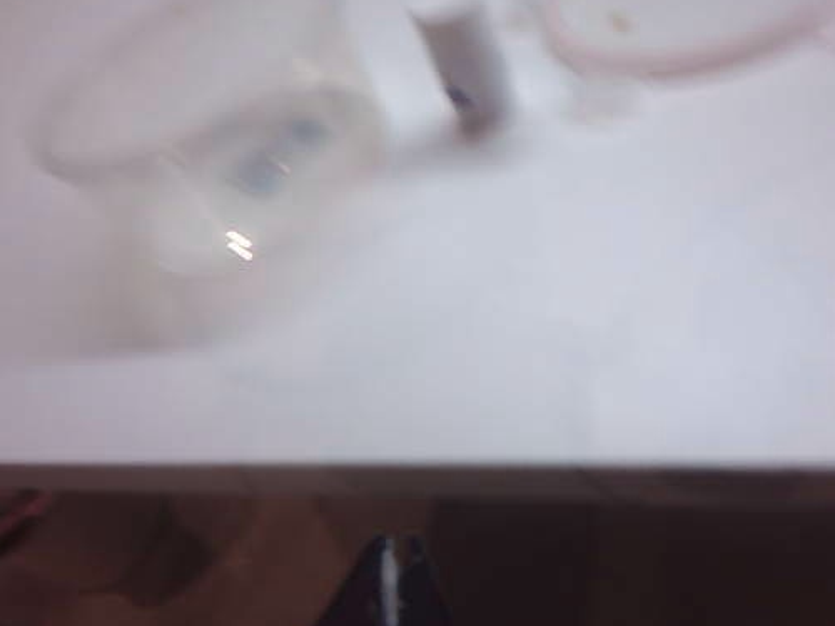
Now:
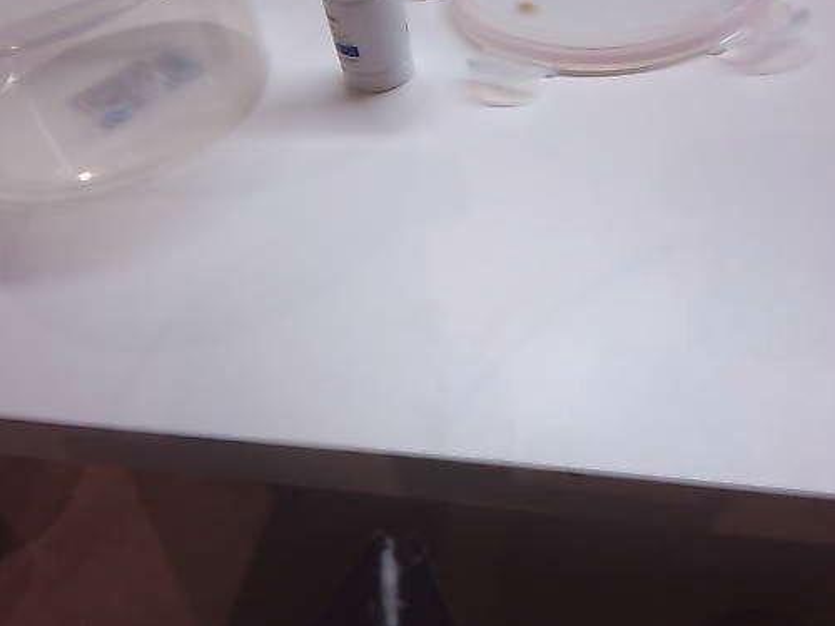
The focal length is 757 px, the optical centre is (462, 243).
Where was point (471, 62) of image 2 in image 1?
[573, 85]
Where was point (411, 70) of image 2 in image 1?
[517, 105]
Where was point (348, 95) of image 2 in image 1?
[461, 134]
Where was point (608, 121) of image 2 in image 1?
[713, 123]
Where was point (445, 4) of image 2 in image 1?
[541, 32]
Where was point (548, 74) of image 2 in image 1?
[647, 84]
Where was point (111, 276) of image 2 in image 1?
[276, 328]
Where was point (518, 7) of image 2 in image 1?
[612, 25]
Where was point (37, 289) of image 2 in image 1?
[217, 347]
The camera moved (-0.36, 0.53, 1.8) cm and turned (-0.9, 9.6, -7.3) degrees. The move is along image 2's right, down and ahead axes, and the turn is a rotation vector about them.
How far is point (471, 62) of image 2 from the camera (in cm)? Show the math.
In image 1: (573, 85)
Lens distortion: small
Without the rotation = (573, 85) rotated by (0.9, -9.6, 7.3) degrees = (466, 82)
Parallax in y = 82 − 62 = 20 px
Pixels from centre = 82 − 243 = -161 px
Depth = (focal length × move down − pixels from centre × move ahead) / parallax = (757 × 0.53 − (-161) × 1.8) / 20 = (401.21 − (-289.8)) / 20 = 691.01 / 20 = 34.6 cm
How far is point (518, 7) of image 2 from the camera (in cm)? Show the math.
In image 1: (612, 25)
Lens distortion: small
Without the rotation = (612, 25) rotated by (0.9, -9.6, 7.3) degrees = (511, 29)
Parallax in y = 29 − 7 = 22 px
Pixels from centre = 29 − 243 = -214 px
Depth = (focal length × move down − pixels from centre × move ahead) / parallax = (757 × 0.53 − (-214) × 1.8) / 22 = (401.21 − (-385.2)) / 22 = 786.41 / 22 = 35.7 cm
